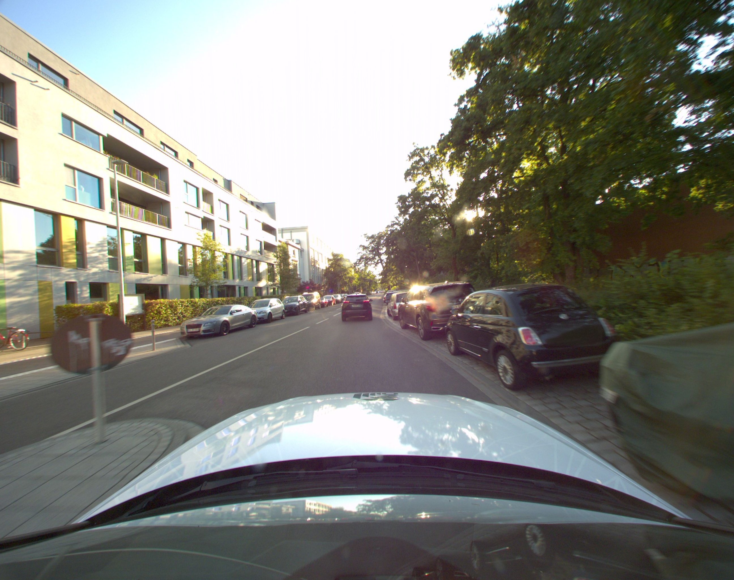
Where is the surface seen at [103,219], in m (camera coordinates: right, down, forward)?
(-17.14, -4.37, 17.51)

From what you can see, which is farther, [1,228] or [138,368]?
[1,228]

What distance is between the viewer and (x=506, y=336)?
4.06 m

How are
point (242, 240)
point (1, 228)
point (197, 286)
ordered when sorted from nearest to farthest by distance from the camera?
point (1, 228), point (197, 286), point (242, 240)

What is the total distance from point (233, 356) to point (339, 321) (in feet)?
30.0

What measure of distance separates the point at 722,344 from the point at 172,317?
21.7 meters

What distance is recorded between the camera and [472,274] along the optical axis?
19077 mm

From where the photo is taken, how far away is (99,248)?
17326mm

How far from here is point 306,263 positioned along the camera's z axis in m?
66.0

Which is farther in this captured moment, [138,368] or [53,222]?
[53,222]

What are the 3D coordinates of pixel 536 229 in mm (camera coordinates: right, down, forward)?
(5629, -2001, 9424)

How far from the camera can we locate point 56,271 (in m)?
15.0

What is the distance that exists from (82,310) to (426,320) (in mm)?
17091

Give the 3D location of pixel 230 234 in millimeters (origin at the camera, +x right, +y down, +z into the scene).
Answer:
(-16571, -6205, 32170)

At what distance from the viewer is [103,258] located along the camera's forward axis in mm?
17501

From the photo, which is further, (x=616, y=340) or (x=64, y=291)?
(x=64, y=291)

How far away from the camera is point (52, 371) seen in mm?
7100

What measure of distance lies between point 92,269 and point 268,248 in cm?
2990

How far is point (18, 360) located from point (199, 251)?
612 inches

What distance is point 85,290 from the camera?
1632 centimetres

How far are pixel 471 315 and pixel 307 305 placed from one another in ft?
73.5

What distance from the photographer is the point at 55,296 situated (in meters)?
14.9

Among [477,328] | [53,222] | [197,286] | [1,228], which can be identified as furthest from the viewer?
[197,286]
